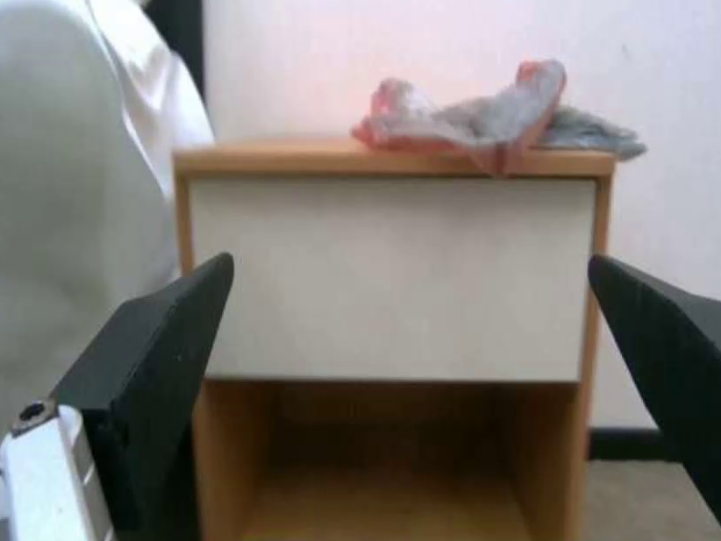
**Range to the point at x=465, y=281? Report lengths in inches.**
The point at x=465, y=281 sits about 15.2 in away.

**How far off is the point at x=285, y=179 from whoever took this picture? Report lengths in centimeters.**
Its depth is about 37.6 cm.

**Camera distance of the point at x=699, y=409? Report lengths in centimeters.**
Maybe 8.3 cm.

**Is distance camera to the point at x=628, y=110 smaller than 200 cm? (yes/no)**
Yes

